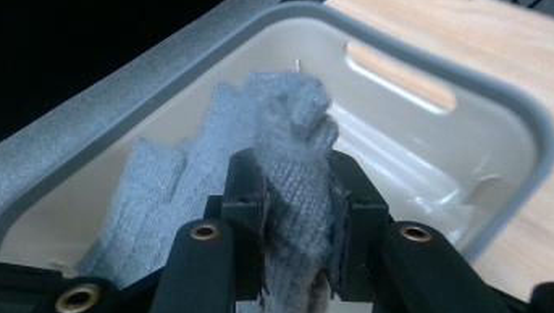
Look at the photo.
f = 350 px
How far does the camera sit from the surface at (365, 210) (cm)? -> It's about 7.6 centimeters away.
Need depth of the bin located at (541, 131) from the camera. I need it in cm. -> Approximately 16.8 centimeters.
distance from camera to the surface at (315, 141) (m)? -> Roughly 0.104 meters from the viewpoint.
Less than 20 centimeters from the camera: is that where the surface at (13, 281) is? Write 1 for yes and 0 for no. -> 1
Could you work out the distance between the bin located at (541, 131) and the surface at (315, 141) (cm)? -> It comes to 12.6 centimeters.
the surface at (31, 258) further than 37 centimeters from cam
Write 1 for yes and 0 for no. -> 0
